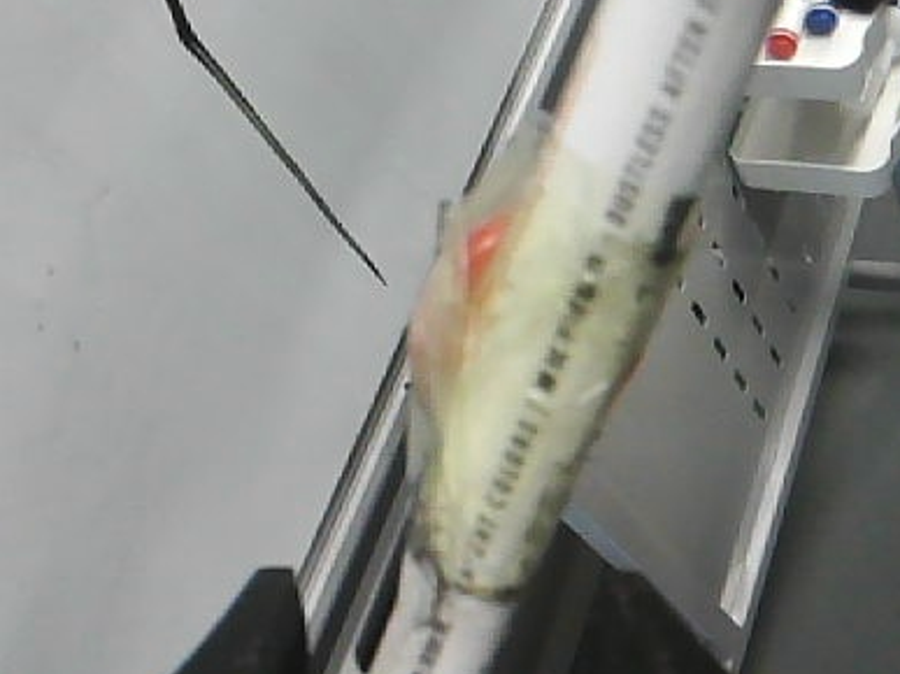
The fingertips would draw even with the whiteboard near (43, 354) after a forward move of 163 mm.
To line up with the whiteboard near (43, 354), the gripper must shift left.
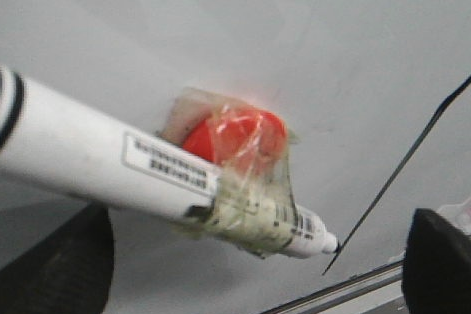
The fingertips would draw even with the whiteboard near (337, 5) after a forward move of 19 mm.
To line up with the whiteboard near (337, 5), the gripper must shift right.
